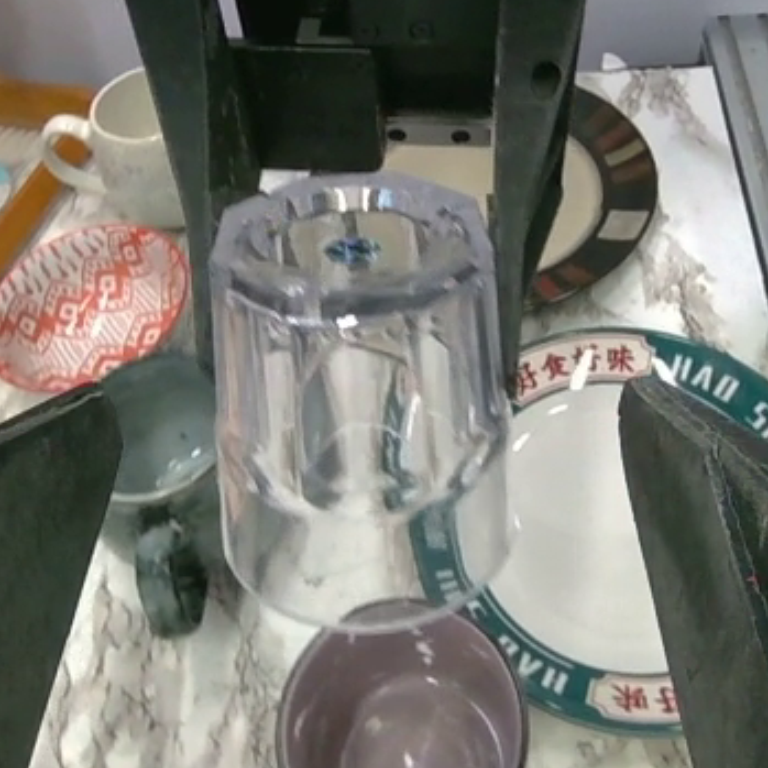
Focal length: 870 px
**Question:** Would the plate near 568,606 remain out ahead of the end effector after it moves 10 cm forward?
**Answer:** No.

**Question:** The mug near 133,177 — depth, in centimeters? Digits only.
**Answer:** 54.0

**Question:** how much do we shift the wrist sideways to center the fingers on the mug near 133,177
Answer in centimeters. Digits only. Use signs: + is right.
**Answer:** -16.3

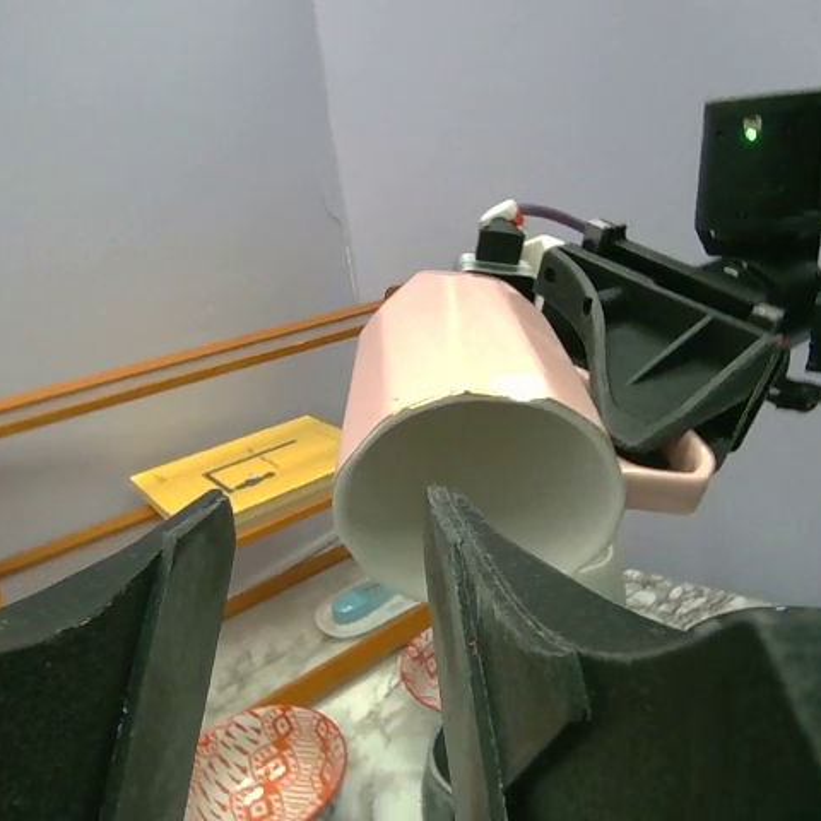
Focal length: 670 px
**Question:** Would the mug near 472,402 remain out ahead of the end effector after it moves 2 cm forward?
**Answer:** Yes.

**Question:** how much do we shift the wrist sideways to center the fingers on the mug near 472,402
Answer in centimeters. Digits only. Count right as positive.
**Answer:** +3.7

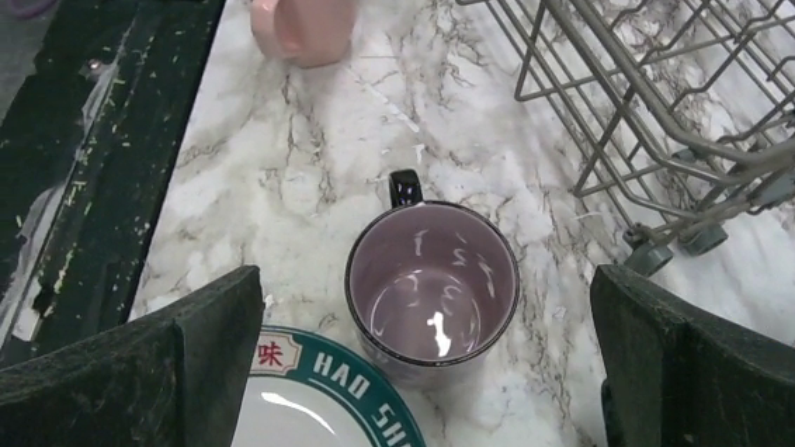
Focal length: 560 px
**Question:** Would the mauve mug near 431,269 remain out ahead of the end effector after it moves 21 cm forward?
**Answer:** No.

